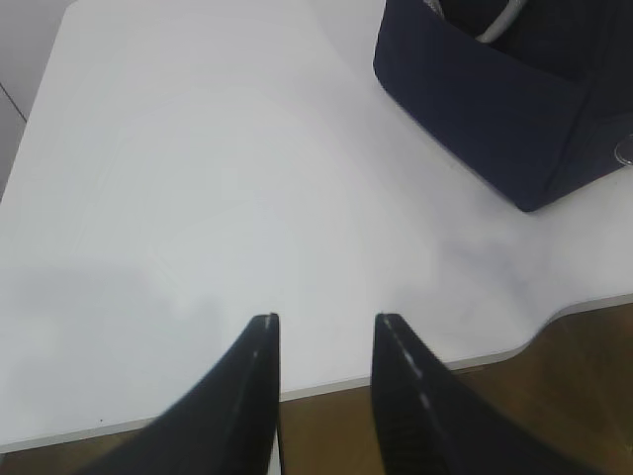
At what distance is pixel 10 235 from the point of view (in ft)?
1.426

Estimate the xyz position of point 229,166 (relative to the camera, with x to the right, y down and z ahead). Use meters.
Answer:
(-0.083, -0.052, 0.466)

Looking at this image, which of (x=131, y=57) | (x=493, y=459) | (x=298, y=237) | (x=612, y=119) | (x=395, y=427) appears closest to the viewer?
(x=493, y=459)

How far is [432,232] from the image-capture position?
401 mm

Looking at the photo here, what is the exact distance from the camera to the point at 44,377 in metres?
0.352

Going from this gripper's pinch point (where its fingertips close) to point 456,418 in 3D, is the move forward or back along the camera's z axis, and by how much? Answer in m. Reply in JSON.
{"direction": "back", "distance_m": 0.046}

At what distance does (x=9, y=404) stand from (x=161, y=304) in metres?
0.119

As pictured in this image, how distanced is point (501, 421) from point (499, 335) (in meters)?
0.293

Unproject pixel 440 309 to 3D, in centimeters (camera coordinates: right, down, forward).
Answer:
(9.1, 6.5, 36.0)

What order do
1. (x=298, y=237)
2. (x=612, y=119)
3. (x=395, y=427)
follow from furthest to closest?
(x=298, y=237) → (x=612, y=119) → (x=395, y=427)

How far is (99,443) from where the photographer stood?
0.327 metres

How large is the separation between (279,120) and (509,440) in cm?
46.0

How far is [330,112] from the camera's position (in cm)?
50.4

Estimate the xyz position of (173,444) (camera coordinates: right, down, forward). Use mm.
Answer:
(-19, 30, 67)

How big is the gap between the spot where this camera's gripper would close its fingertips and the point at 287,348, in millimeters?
240

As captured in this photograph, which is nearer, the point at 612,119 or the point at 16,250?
the point at 612,119

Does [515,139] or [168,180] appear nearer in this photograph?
[515,139]

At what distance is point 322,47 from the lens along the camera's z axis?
577mm

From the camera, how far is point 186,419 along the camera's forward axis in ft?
0.243

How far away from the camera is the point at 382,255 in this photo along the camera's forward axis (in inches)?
15.41

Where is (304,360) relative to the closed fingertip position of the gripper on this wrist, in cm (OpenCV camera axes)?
(-1.1, 6.7, 22.4)

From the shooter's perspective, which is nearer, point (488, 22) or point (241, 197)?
point (488, 22)

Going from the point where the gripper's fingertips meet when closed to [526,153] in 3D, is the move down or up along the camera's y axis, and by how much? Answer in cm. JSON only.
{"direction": "up", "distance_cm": 8.1}

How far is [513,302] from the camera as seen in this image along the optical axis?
0.358 metres

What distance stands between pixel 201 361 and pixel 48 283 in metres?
0.153

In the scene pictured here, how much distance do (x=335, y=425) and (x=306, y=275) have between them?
0.371 feet

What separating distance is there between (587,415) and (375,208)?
0.211 metres
